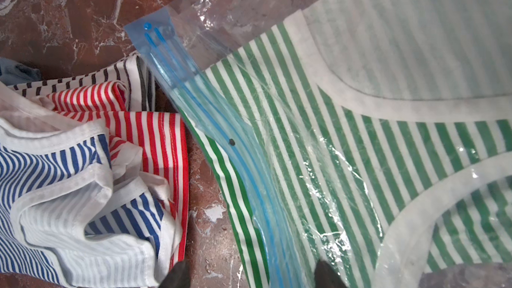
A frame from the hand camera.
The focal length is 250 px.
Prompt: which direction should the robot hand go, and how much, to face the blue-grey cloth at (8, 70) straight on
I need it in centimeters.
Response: left 28.9, up 1.2

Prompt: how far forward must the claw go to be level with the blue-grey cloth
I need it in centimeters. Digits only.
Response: 22.9

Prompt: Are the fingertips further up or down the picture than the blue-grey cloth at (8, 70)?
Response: down

